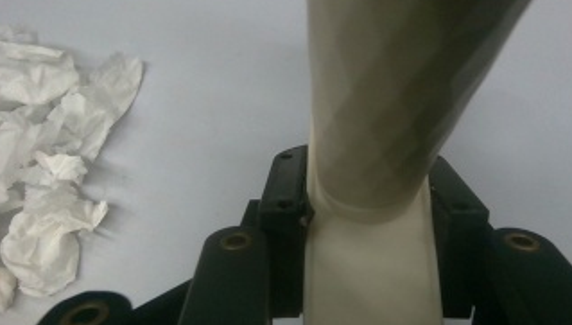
What's the z-distance of the surface at (131, 78) from the camera, in centimetres? Return JSON. Answer: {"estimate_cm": 21.8}
In this picture, how far from the camera is the surface at (230, 85), in centimetres? Return JSON. Answer: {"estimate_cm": 21.0}
Tell which is farther away: the surface at (381, 189) or the surface at (219, 209). Return JSON. Answer: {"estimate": "surface at (219, 209)"}
Can you tell how far the surface at (45, 35) is from the camera, in centimetres? Return JSON. Answer: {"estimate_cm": 24.1}
